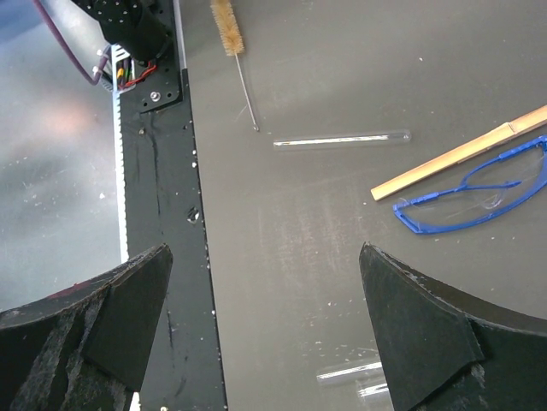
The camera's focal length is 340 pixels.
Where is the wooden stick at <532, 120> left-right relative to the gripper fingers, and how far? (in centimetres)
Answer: Right 24.1 cm
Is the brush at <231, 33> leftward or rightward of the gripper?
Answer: Left
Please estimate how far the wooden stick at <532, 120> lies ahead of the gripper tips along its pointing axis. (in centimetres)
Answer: 17.4 cm
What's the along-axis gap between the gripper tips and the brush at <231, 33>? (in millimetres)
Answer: 370 mm
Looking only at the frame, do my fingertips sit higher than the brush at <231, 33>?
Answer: No
